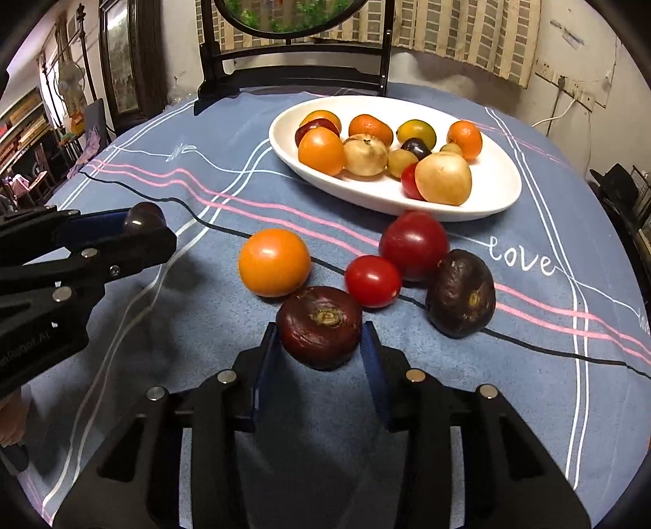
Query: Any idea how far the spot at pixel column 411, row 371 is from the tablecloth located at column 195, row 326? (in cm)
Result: 11.6 centimetres
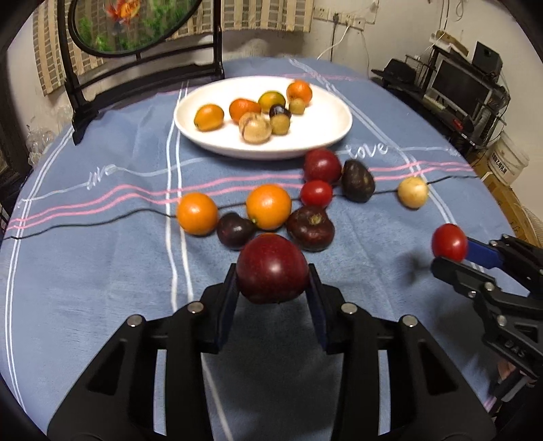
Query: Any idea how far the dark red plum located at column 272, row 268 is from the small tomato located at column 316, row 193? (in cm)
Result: 10.7 centimetres
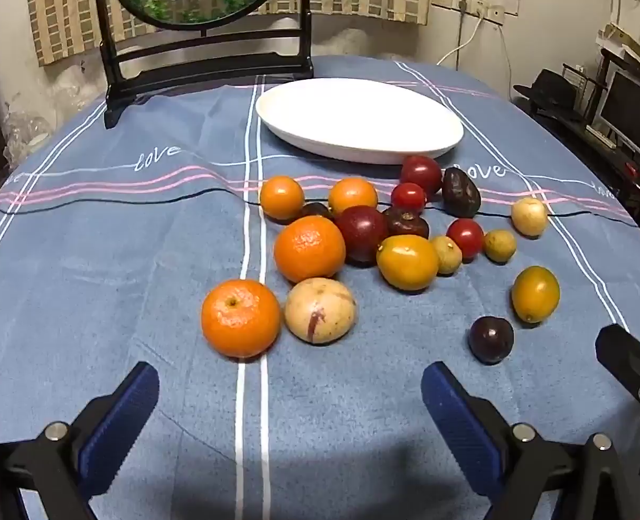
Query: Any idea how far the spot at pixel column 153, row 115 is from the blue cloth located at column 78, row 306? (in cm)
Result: 35.4 centimetres
